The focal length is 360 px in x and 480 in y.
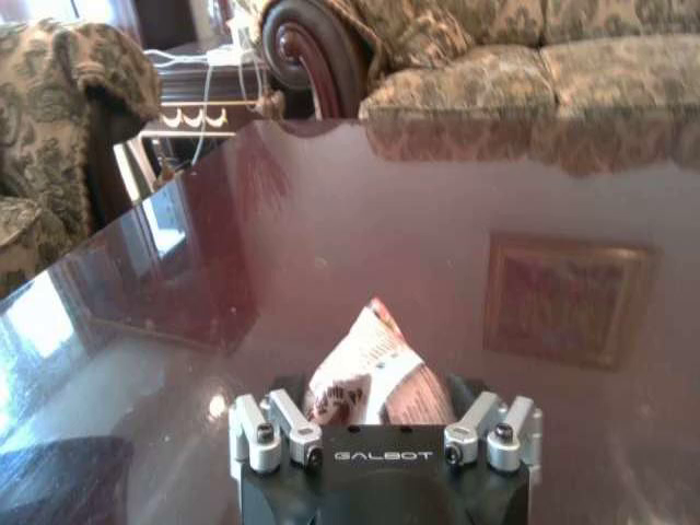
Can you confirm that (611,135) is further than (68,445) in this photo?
Yes

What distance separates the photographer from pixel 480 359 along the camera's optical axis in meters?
0.244

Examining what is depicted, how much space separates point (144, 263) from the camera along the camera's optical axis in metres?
0.378

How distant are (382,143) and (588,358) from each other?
399 mm

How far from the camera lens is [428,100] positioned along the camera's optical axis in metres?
0.980

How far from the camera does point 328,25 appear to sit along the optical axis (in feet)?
3.354

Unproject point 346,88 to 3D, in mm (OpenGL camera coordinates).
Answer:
(-25, 406, -1073)

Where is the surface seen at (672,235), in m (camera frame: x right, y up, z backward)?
(0.292, 0.021, -0.325)

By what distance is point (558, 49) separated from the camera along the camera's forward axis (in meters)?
1.194

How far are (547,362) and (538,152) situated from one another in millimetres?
329

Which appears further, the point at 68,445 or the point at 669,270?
the point at 669,270

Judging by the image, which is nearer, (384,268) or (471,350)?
(471,350)

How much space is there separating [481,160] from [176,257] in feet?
1.293

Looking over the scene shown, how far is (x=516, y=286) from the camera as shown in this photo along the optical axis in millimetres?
295

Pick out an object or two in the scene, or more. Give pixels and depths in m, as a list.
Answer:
- small white-and-red crumpled wrapper [372, 378]: 0.186 m

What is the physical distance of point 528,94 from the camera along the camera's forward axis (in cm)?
90.5

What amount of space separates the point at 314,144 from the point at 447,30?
78.5cm

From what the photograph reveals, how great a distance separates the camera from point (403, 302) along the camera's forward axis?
11.59 inches
